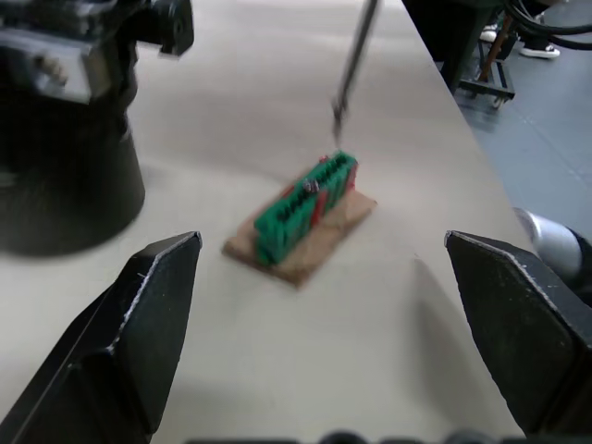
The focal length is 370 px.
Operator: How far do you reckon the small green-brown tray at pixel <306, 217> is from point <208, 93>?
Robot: ~9.9 cm
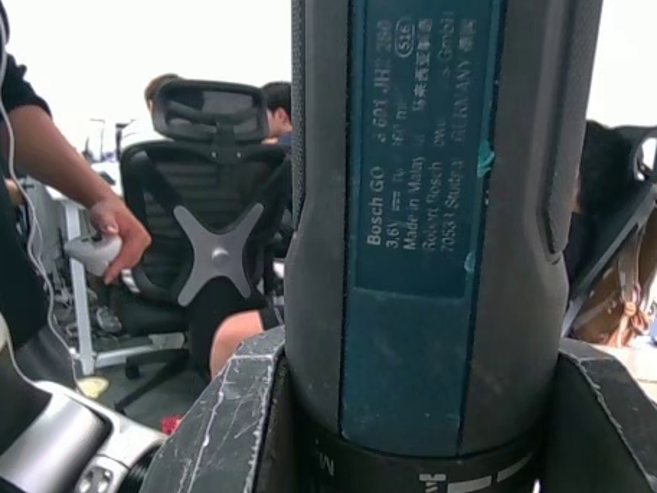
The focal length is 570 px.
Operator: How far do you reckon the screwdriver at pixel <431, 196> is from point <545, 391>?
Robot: ~3.3 cm
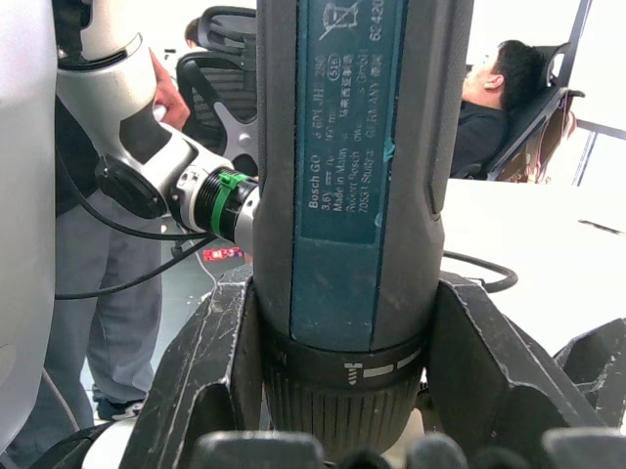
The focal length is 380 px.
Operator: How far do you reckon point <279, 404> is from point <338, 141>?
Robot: ~5.9 cm
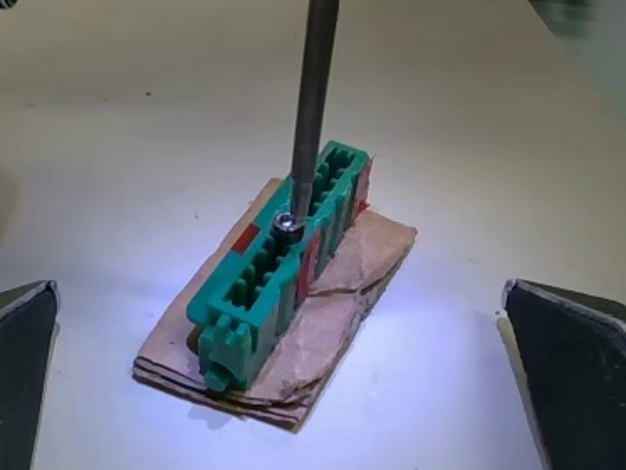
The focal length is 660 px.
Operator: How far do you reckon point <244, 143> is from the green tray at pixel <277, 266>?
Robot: ~4.7 cm
